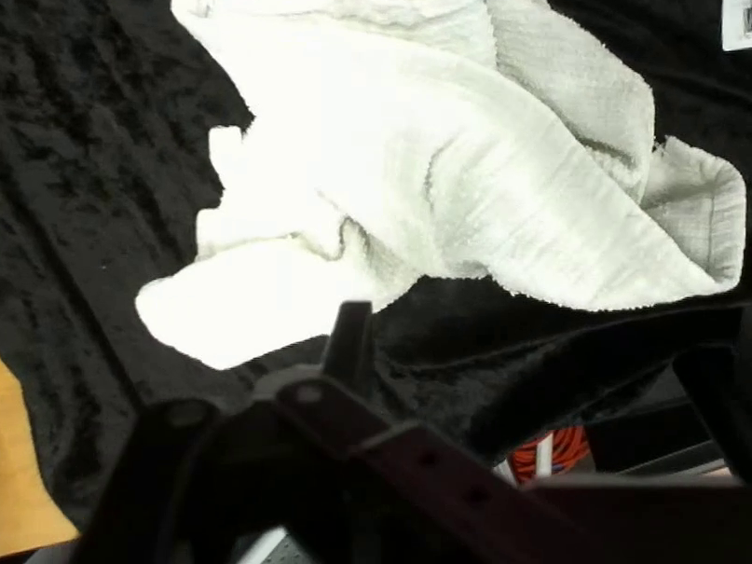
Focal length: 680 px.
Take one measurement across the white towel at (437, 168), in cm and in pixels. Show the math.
True size ≈ 24.2 cm
Edge pixels: (216, 172), (729, 163)
Apparent size = √((729 − 216)² + (172 − 163)²) = 513 px
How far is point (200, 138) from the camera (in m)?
0.33
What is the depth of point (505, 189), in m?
0.28
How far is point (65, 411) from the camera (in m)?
0.38
